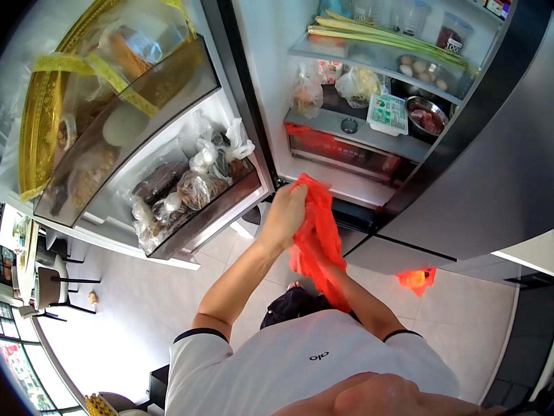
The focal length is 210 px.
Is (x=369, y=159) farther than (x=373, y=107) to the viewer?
Yes

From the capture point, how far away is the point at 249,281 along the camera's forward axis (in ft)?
1.070

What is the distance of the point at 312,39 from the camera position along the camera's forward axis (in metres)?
0.442

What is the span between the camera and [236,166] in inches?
15.84

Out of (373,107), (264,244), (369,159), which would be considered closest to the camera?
(264,244)

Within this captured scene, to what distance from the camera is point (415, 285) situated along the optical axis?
3.618 feet

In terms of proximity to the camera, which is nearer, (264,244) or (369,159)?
(264,244)

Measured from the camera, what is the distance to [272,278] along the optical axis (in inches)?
52.40

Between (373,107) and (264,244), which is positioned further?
(373,107)

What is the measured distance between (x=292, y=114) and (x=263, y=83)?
0.523 feet

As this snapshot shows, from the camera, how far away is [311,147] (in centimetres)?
61.5

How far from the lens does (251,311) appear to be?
4.492 feet

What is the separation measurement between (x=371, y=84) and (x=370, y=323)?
0.602 m

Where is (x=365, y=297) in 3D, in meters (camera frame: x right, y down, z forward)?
(0.199, 0.206, 0.426)

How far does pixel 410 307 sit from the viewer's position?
3.832 ft

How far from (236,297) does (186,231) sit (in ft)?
0.489

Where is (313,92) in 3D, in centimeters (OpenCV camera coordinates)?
(9.0, -29.8, 48.5)

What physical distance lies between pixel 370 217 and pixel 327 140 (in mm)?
331

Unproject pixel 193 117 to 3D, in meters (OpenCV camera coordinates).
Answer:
(-0.148, -0.156, 0.328)

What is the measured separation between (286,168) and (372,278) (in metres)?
1.106

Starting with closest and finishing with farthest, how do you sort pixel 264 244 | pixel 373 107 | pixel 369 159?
pixel 264 244
pixel 373 107
pixel 369 159

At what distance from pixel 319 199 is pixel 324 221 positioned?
4.9 cm

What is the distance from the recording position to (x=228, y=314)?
340 millimetres
